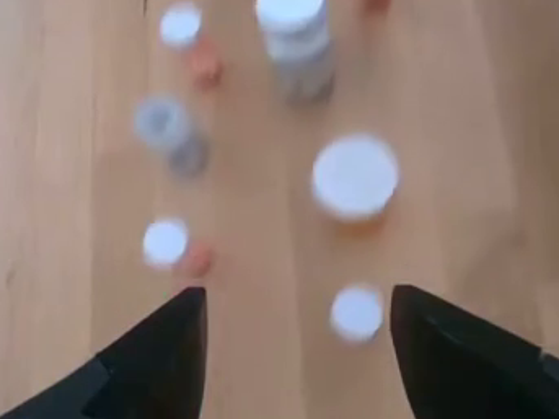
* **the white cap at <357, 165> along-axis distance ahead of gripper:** 179 mm
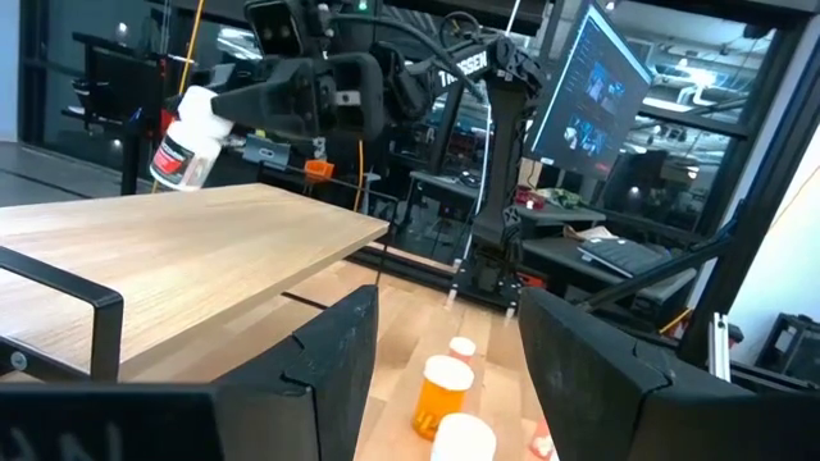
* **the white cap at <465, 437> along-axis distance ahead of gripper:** 116 mm
